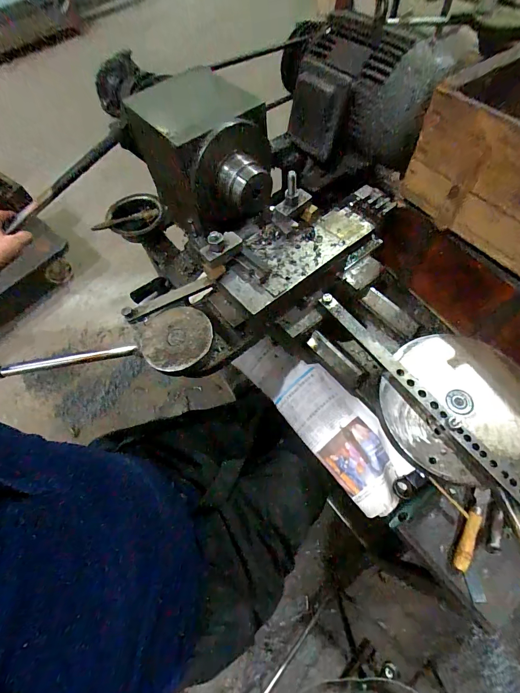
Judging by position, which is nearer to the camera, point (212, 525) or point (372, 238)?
point (212, 525)

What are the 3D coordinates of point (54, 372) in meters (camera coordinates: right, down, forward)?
(-0.916, 0.115, 1.439)

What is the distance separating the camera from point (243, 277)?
0.447 meters

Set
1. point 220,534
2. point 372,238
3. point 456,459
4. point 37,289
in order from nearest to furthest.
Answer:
point 456,459
point 220,534
point 372,238
point 37,289

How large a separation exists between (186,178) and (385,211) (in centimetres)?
36.0

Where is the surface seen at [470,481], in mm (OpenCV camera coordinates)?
(241, 155, 370)

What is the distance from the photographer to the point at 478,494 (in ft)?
1.537

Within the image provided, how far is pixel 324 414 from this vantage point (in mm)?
521

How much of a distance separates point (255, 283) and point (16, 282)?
5.593ft

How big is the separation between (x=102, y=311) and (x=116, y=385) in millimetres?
425

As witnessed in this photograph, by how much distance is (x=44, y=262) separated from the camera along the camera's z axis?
1.660 m

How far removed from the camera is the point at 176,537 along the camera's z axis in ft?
1.499

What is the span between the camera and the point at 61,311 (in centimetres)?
162.8

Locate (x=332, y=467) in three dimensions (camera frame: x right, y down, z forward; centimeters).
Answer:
(11.4, 19.2, 51.0)

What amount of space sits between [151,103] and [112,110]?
0.160 m

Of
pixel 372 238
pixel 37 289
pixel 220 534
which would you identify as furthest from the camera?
pixel 37 289

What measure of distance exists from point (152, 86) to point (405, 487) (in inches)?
29.06

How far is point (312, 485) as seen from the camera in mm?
521

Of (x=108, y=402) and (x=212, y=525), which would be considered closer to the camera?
(x=212, y=525)

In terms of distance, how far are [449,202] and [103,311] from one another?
5.227 feet

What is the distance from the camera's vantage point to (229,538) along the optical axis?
1.531ft

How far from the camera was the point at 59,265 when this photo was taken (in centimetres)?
166.7
